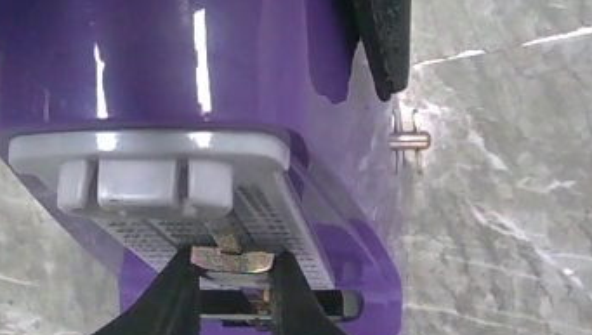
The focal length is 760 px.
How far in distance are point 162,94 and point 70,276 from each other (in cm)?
21.7

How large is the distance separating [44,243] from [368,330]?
0.14 meters

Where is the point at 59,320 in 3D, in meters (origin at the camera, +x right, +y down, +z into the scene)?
(-0.089, 0.058, 0.280)

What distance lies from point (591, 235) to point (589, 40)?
0.233ft

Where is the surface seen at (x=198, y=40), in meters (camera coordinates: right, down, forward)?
(-0.011, -0.014, 0.084)

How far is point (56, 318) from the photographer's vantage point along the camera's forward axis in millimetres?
280

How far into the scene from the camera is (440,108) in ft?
0.92

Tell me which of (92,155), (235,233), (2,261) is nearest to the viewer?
(92,155)

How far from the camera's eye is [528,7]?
283 millimetres

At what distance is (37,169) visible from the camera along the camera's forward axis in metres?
0.09

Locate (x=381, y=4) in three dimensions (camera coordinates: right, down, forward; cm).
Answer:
(1.2, -2.3, 10.6)

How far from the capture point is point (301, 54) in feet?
0.30

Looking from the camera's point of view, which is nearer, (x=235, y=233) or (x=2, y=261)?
(x=235, y=233)

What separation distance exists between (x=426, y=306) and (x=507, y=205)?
4.7cm

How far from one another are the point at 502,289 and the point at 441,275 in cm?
2.2

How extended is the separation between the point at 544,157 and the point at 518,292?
5.0 centimetres

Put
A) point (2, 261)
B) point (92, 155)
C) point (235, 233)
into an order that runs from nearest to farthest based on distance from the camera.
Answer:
point (92, 155), point (235, 233), point (2, 261)

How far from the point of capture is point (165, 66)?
83 millimetres

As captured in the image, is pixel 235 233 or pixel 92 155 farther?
pixel 235 233

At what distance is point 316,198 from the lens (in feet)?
0.38

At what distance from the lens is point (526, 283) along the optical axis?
0.27m

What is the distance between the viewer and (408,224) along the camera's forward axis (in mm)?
276
